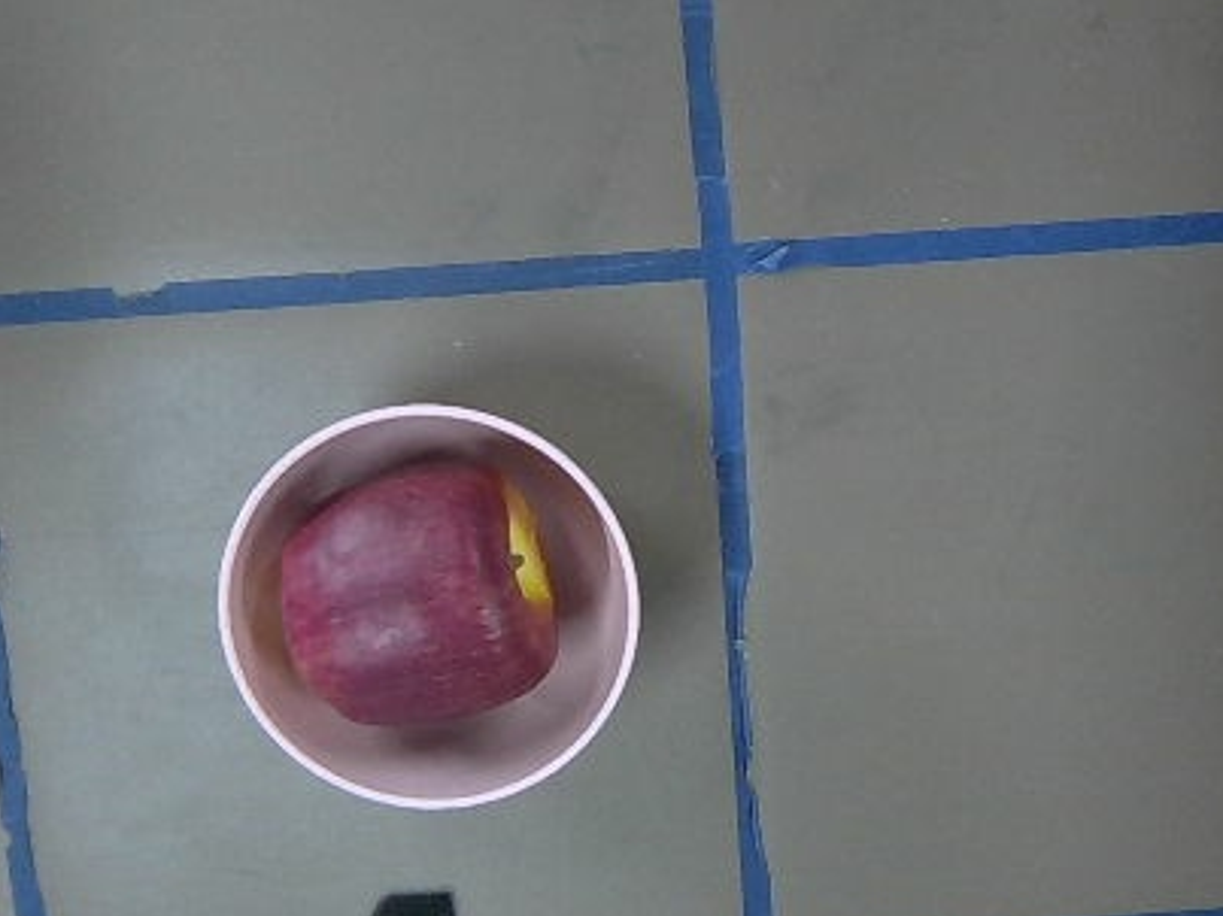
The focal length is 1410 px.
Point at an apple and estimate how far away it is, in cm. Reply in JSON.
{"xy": [420, 620], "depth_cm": 39.3}
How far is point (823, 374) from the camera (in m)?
0.455
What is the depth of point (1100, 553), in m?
0.466
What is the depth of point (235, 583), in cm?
40.4
